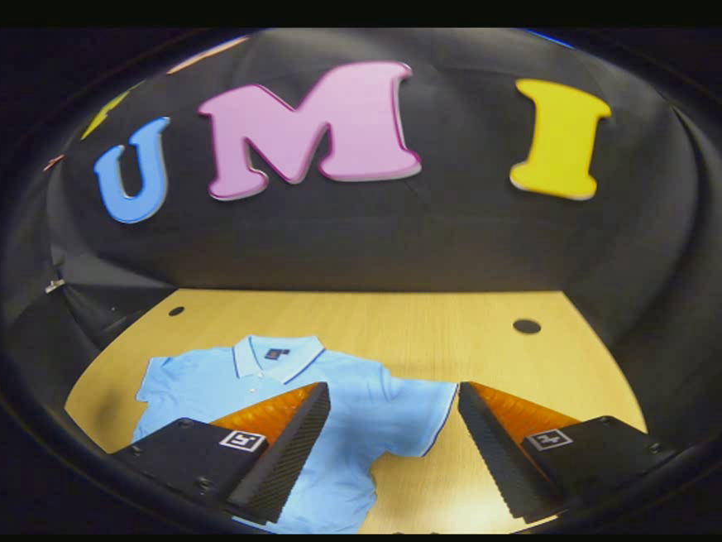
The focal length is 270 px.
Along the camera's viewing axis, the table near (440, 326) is 48.4 cm out.
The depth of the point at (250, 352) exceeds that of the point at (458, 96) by 14.0 cm.
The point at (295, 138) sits 38.3 cm from the camera.
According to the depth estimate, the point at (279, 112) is 34.8 cm from the camera.
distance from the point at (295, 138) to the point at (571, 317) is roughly 68.2 cm
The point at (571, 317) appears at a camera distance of 43.8 cm.
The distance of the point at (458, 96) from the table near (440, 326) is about 46.6 cm.
